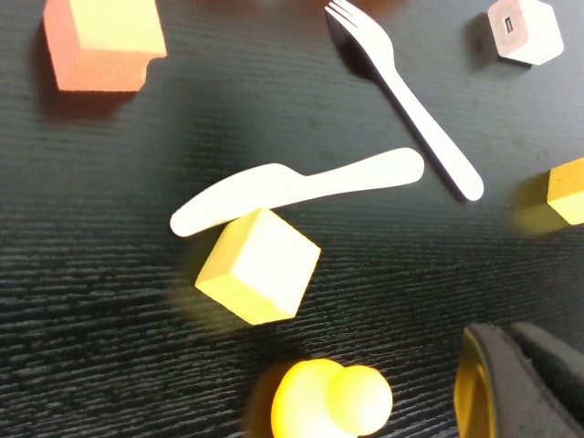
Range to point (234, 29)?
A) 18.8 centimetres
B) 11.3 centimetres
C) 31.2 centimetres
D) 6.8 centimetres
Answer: C) 31.2 centimetres
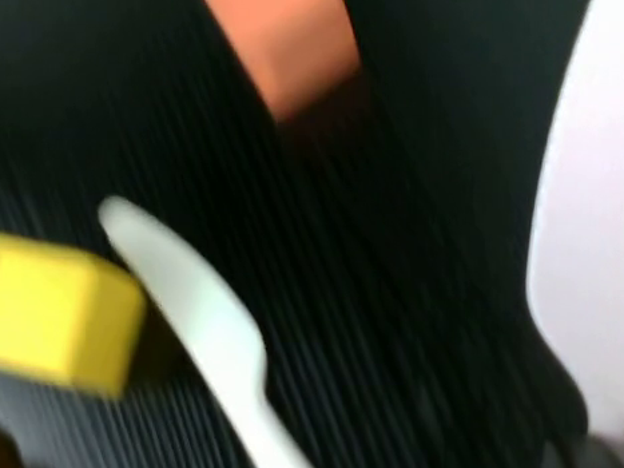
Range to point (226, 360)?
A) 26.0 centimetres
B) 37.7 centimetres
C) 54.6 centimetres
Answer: A) 26.0 centimetres
